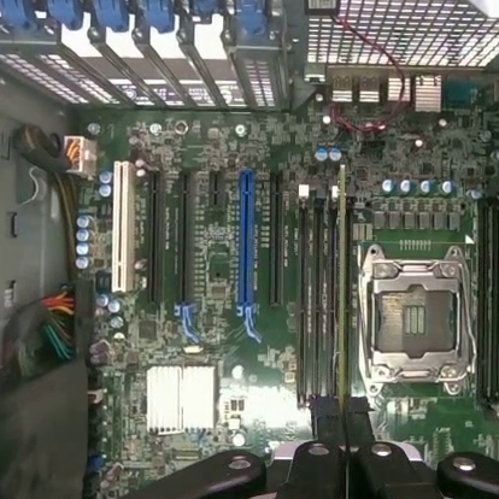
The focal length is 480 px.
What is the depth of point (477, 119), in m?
0.334
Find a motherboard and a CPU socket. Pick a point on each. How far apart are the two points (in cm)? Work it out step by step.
Motherboard: pixel (215, 218), depth ≈ 32.6 cm
CPU socket: pixel (416, 333), depth ≈ 32.7 cm
Offset across the image ≈ 15.9 cm
Depth offset = 32.7 - 32.6 = 0.1 cm
Straight-line distance = sqrt(offset across the image^2 + depth offset^2) = sqrt(15.9^2 + 0.1^2) = 15.9 cm
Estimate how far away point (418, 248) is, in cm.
33.0
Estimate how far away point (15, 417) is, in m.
0.226
